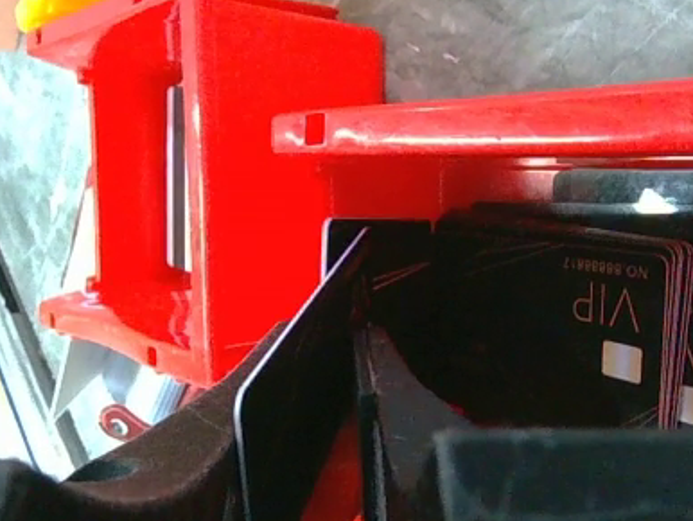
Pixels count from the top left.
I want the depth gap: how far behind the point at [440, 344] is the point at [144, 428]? 0.137 meters, approximately.
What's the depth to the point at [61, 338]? Maybe 0.508 meters.
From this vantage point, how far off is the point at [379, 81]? 0.241 meters from the camera.
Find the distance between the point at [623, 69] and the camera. 0.180 meters, roughly.
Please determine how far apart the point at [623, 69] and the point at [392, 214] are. My estimate is 0.075 meters.
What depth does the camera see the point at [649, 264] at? It's 0.157 meters away.
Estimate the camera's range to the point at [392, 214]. 0.212 meters.
